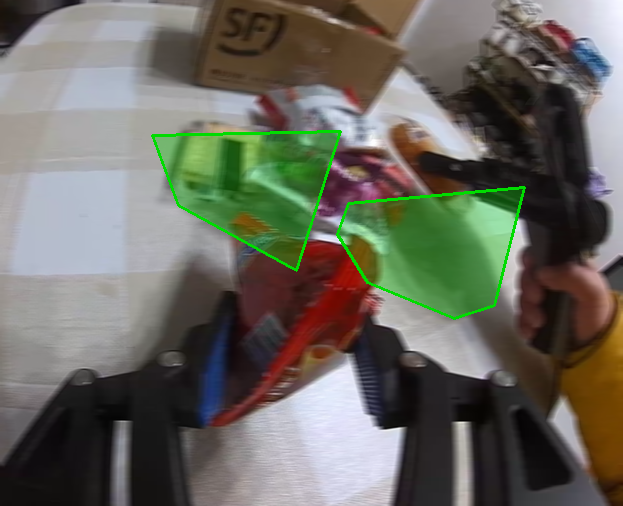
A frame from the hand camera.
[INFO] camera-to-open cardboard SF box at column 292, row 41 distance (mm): 270
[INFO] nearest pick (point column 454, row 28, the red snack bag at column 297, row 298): red snack bag at column 297, row 298
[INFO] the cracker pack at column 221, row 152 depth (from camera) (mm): 222
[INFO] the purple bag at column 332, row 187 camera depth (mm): 195
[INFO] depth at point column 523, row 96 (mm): 1483
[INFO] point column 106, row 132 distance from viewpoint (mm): 211
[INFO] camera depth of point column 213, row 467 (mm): 134
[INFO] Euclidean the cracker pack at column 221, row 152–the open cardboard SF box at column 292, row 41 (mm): 159
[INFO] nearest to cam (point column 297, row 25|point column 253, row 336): point column 253, row 336
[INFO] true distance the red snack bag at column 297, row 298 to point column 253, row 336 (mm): 23
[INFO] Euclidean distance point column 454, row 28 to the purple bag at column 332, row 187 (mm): 2859
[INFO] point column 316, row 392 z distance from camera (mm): 183
